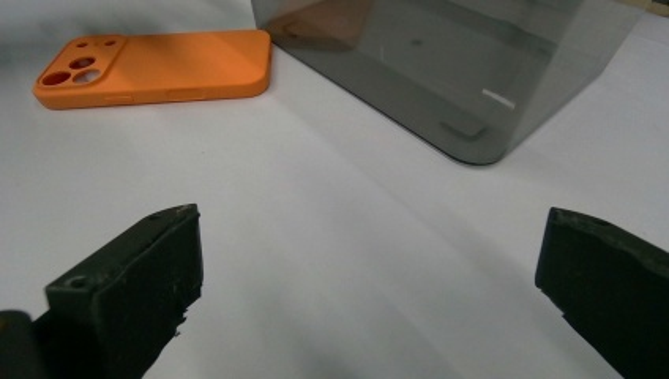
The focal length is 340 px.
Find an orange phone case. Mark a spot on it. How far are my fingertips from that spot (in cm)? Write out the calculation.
Where the fingertips would meet: at (361, 209), depth: about 11.2 cm
Orange phone case: at (109, 70), depth: about 23.1 cm
Ahead = object depth - fingertip depth = 23.1 - 11.2 = 11.9 cm
Right of the fingertips: about -16.1 cm
Down from the fingertips: about -8.7 cm
Distance = sqrt(ahead^2 + right^2 + down^2) = sqrt(11.9^2 + (-16.1)^2 + (-8.7)^2) = 21.8 cm
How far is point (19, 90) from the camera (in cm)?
24.4
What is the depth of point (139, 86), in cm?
22.1
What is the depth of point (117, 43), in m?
0.252
